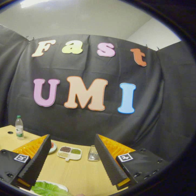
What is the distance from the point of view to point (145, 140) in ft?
2.335

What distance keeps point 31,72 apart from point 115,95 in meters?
0.868

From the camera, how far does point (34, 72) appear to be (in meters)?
0.706

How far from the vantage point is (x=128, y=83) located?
2.452 feet

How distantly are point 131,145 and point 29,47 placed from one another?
5.876 ft

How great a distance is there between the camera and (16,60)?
668 millimetres

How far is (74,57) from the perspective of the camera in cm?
73.2

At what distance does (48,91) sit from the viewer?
69.8 centimetres

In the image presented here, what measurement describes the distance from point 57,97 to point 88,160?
2.036ft

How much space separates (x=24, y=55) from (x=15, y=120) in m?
0.965

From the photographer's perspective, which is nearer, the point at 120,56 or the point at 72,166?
the point at 72,166

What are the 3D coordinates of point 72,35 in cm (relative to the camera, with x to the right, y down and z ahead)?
(-22.8, -85.4, 77.9)

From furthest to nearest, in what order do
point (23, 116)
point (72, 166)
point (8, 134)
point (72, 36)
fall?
point (72, 36) → point (23, 116) → point (8, 134) → point (72, 166)

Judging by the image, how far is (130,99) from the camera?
73.6cm

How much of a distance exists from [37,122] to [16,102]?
0.373 metres

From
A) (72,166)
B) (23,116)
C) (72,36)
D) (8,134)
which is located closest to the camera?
(72,166)

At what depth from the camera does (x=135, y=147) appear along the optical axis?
70.5 cm

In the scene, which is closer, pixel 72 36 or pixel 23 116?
pixel 23 116

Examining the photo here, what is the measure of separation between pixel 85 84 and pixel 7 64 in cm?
98.7

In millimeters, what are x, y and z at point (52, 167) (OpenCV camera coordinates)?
(-208, 429, 287)

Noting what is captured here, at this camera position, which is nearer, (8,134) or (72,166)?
(72,166)

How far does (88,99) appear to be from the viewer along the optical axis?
708mm

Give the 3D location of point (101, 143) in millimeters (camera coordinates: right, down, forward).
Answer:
(9, 72, 112)
